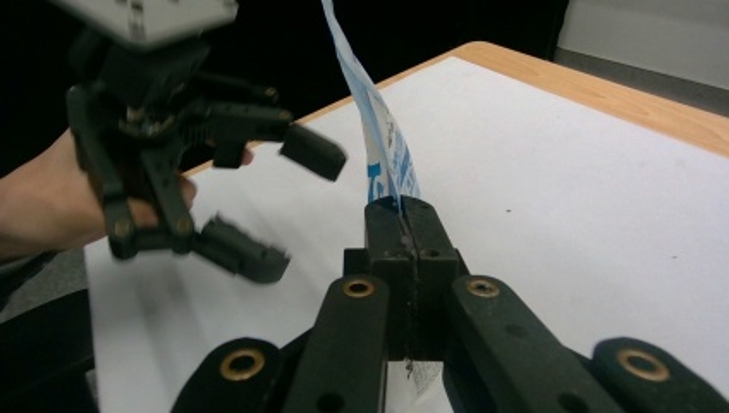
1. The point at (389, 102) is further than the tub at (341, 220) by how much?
This photo doesn't show any tub.
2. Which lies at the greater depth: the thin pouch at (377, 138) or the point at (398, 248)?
the thin pouch at (377, 138)
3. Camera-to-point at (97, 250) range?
34.5 centimetres
